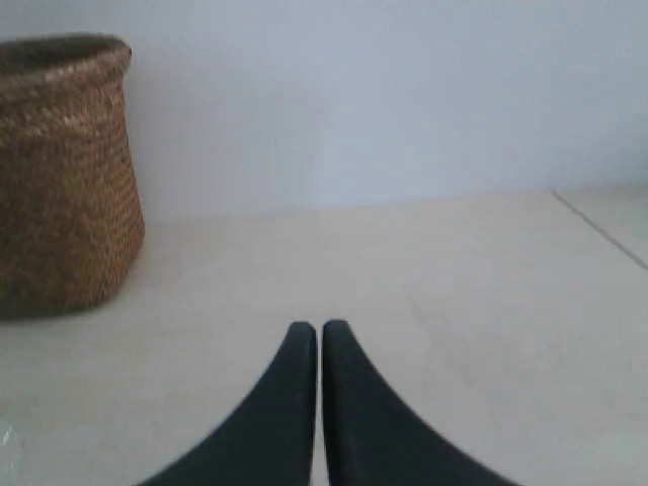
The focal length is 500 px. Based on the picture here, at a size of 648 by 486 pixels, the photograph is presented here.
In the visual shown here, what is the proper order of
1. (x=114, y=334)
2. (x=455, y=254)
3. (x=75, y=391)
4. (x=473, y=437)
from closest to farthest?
(x=473, y=437) → (x=75, y=391) → (x=114, y=334) → (x=455, y=254)

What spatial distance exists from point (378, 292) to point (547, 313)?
0.518ft

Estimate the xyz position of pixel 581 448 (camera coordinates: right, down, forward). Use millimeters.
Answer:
(172, 150, 335)

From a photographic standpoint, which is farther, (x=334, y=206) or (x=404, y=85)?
(x=334, y=206)

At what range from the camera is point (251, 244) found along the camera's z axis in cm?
62.3

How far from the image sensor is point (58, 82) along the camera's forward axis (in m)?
0.40

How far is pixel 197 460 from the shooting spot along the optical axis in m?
0.06

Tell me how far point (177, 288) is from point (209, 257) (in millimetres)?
66

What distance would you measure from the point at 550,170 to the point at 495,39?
203mm

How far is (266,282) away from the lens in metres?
0.54

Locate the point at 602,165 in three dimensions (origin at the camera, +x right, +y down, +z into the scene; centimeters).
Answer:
(38.9, -7.9, 69.9)

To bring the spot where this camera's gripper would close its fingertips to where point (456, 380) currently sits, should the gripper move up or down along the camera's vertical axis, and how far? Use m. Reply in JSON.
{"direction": "down", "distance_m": 0.092}

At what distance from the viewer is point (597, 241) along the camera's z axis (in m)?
0.58

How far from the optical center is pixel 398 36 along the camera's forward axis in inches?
23.49

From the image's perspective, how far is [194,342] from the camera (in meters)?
0.46

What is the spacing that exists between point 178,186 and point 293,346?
0.60 meters

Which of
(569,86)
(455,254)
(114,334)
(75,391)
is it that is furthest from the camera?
(569,86)

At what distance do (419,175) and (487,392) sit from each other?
1.181 ft

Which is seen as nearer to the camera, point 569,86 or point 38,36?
point 38,36

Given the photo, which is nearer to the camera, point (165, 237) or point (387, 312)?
point (387, 312)

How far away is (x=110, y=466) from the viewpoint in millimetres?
344

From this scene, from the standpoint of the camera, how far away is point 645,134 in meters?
0.68

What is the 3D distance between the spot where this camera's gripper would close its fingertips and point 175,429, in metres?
0.30

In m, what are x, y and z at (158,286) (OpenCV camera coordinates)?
(-0.180, 0.069, 0.548)

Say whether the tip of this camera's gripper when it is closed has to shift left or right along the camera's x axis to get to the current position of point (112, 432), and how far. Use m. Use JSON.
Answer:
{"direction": "left", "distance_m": 0.153}

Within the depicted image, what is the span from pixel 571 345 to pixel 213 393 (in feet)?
0.98

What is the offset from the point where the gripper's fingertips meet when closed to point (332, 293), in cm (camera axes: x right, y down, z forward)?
(1.1, 4.1, 39.4)
